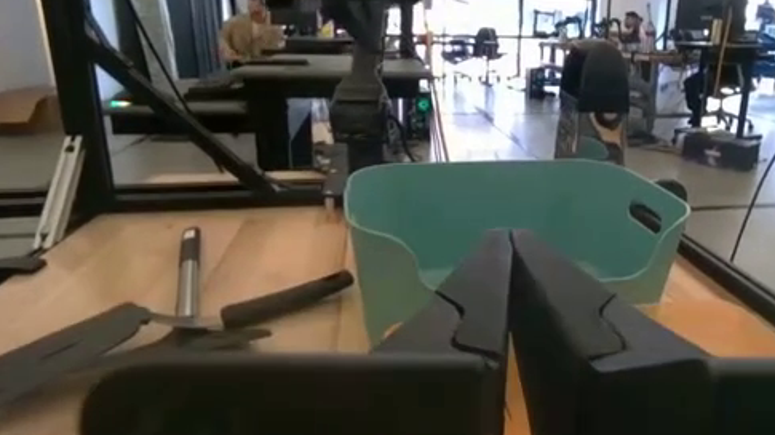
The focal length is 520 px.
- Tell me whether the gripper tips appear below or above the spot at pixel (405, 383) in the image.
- Above
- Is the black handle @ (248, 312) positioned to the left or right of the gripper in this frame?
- Left
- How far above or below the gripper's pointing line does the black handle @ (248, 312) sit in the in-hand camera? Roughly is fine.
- 9 inches down
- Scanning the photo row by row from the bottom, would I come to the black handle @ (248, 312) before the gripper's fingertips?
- Yes
